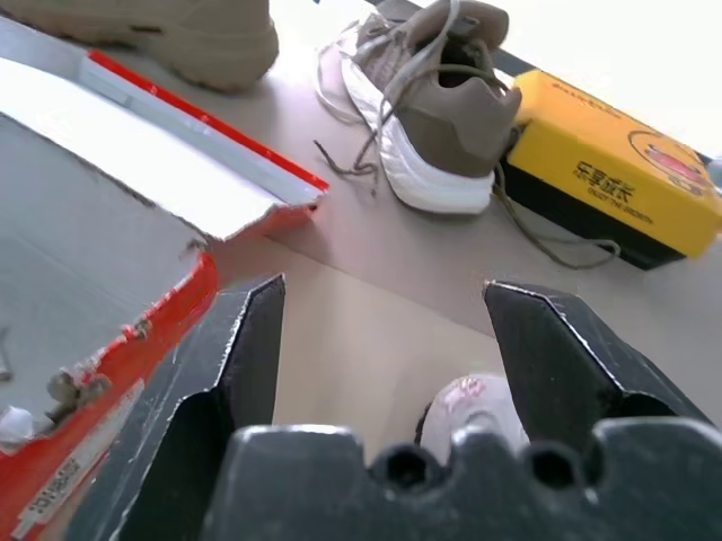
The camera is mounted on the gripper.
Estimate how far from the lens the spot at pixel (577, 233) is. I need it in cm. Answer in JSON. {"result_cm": 37.8}
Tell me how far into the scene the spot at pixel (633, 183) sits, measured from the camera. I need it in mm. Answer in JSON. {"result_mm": 335}
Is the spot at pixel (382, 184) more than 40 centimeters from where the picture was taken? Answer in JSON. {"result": false}
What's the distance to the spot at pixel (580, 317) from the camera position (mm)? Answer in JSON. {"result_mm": 73}
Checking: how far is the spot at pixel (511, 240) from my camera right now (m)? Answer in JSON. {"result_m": 0.359}
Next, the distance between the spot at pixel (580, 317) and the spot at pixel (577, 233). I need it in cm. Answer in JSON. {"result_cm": 34.3}
